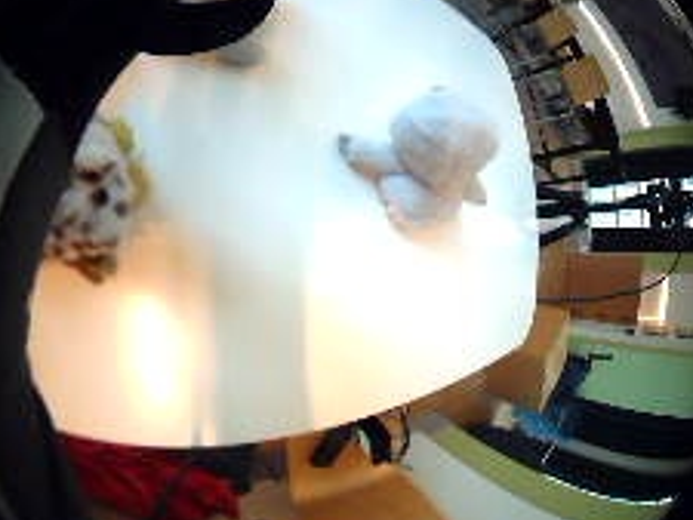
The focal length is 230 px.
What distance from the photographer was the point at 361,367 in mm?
212

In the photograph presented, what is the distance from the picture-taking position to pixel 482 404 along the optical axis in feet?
4.897

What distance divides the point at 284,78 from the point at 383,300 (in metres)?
0.235

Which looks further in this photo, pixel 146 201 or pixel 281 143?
pixel 281 143

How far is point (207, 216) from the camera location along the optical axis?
6.18 inches

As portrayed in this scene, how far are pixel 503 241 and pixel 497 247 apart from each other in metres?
0.022

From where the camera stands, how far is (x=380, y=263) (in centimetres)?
22.2

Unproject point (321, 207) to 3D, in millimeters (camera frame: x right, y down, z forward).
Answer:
(-21, -45, 198)

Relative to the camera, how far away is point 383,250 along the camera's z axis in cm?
22.4

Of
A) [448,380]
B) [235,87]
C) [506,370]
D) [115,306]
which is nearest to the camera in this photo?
[115,306]

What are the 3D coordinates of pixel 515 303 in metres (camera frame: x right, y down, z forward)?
(0.288, 0.066, 0.340)

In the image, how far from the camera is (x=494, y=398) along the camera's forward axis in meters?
1.514

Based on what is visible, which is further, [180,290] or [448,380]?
[448,380]

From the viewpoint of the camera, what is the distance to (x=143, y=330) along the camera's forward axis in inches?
5.18

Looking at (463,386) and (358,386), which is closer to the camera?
(358,386)

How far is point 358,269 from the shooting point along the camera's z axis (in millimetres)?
212

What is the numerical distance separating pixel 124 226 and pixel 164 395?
0.139 meters

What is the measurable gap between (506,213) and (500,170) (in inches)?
2.71

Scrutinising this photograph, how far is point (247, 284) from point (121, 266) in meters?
0.103

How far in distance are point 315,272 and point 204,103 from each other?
0.177 meters

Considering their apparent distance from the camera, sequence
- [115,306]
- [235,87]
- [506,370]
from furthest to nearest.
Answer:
[506,370] > [235,87] > [115,306]

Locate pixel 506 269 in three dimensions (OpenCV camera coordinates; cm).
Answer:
(25.0, 1.0, 32.4)

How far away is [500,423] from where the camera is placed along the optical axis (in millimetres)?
1416
